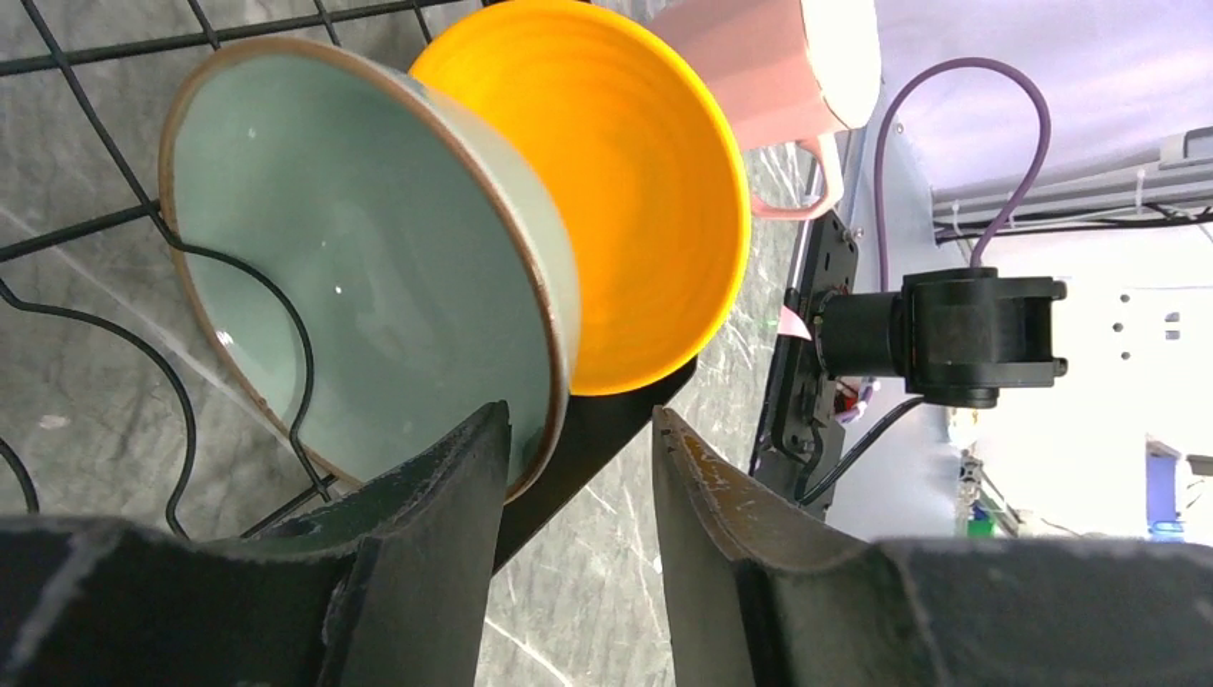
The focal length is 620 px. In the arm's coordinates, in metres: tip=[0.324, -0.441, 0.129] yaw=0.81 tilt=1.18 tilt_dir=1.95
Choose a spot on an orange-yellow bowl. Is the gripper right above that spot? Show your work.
Orange-yellow bowl: at (591, 96)
Where the gripper would land: (375, 415)
Error right in the image ≈ 0.022 m
Error up in the image ≈ 0.098 m
Image right, in the arm's axes = (cos(yaw), sin(yaw)) = (cos(0.81), sin(0.81)) = (0.689, 0.724)
Image up, in the arm's axes = (-sin(yaw), cos(yaw)) = (-0.724, 0.689)
Move = error right × image right + error up × image up = 0.022 × (0.689, 0.724) + 0.098 × (-0.724, 0.689) = (-0.056, 0.083) m
Target = tip + move = (0.324, -0.441) + (-0.056, 0.083) = (0.268, -0.358) m
Distance to move = √((-0.056)² + 0.083²) = 0.100 m
Lined up (within 0.02 m)? 0.100 ≥ 0.02, so no
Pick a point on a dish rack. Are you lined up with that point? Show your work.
Dish rack: at (60, 60)
Where the gripper would land: (375, 415)
Error right in the image ≈ -0.097 m
Error up in the image ≈ 0.083 m
Image right, in the arm's axes = (cos(yaw), sin(yaw)) = (cos(0.81), sin(0.81)) = (0.689, 0.724)
Image up, in the arm's axes = (-sin(yaw), cos(yaw)) = (-0.724, 0.689)
Move = error right × image right + error up × image up = -0.097 × (0.689, 0.724) + 0.083 × (-0.724, 0.689) = (-0.127, -0.013) m
Target = tip + move = (0.324, -0.441) + (-0.127, -0.013) = (0.197, -0.454) m
Distance to move = √((-0.127)² + (-0.013)²) = 0.128 m
Lined up (within 0.02 m)? 0.128 ≥ 0.02, so no
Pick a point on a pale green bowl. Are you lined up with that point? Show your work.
Pale green bowl: at (339, 178)
Where the gripper would land: (375, 415)
Error right in the image ≈ -0.043 m
Error up in the image ≈ 0.060 m
Image right, in the arm's axes = (cos(yaw), sin(yaw)) = (cos(0.81), sin(0.81)) = (0.689, 0.724)
Image up, in the arm's axes = (-sin(yaw), cos(yaw)) = (-0.724, 0.689)
Move = error right × image right + error up × image up = -0.043 × (0.689, 0.724) + 0.060 × (-0.724, 0.689) = (-0.073, 0.010) m
Target = tip + move = (0.324, -0.441) + (-0.073, 0.010) = (0.251, -0.431) m
Distance to move = √((-0.073)² + 0.010²) = 0.074 m
Lined up (within 0.02 m)? 0.074 ≥ 0.02, so no
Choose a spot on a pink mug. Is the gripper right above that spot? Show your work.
Pink mug: at (781, 56)
Where the gripper would land: (375, 415)
Error right in the image ≈ 0.112 m
Error up in the image ≈ 0.144 m
Image right, in the arm's axes = (cos(yaw), sin(yaw)) = (cos(0.81), sin(0.81)) = (0.689, 0.724)
Image up, in the arm's axes = (-sin(yaw), cos(yaw)) = (-0.724, 0.689)
Move = error right × image right + error up × image up = 0.112 × (0.689, 0.724) + 0.144 × (-0.724, 0.689) = (-0.027, 0.180) m
Target = tip + move = (0.324, -0.441) + (-0.027, 0.180) = (0.297, -0.261) m
Distance to move = √((-0.027)² + 0.180²) = 0.182 m
Lined up (within 0.02 m)? 0.182 ≥ 0.02, so no
